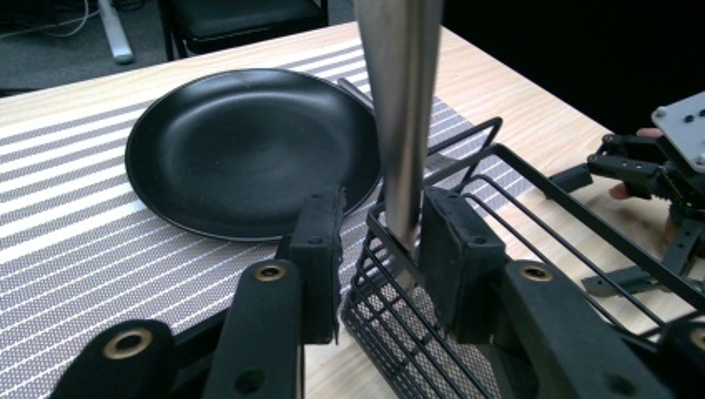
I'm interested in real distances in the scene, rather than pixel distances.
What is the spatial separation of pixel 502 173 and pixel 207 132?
0.279 metres

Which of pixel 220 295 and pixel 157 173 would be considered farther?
pixel 157 173

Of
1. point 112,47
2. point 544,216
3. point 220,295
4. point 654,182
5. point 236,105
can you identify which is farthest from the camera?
point 112,47

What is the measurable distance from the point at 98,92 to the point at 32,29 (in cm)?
168.0

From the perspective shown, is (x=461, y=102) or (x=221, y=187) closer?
(x=221, y=187)

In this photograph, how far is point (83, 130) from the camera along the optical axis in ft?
1.060

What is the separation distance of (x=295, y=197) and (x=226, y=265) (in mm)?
74

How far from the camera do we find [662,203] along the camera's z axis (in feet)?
1.101

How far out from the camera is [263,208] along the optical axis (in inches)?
11.02

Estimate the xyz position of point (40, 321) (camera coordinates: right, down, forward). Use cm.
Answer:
(-19.0, 7.4, 21.8)

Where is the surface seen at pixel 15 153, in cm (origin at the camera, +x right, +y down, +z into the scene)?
(-28.0, -3.8, 29.8)

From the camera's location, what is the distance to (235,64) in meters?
0.415

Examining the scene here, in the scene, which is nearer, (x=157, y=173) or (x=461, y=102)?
(x=157, y=173)

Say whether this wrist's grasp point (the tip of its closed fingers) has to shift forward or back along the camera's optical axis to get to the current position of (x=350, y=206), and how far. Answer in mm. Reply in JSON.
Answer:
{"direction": "forward", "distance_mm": 155}

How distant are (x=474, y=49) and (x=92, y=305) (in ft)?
1.680

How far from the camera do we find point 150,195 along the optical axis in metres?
0.258

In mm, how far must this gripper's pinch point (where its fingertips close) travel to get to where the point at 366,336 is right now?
130

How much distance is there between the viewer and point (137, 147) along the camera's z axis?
11.17 inches

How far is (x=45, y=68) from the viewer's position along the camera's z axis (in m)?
1.355

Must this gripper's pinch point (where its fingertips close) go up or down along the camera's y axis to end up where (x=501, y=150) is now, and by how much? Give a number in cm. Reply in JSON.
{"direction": "up", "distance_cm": 3.0}

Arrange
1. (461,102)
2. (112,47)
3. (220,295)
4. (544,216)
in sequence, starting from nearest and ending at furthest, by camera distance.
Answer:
(220,295)
(544,216)
(461,102)
(112,47)

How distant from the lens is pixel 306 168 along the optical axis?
31.2 centimetres

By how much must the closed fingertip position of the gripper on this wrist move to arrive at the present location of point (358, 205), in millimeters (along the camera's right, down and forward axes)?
(-5, -3, 154)

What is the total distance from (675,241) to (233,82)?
1.239 feet

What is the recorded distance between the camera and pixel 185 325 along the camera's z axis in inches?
8.90

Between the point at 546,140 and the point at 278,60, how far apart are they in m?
0.316

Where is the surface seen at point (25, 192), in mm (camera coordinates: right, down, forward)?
(-251, -6, 275)
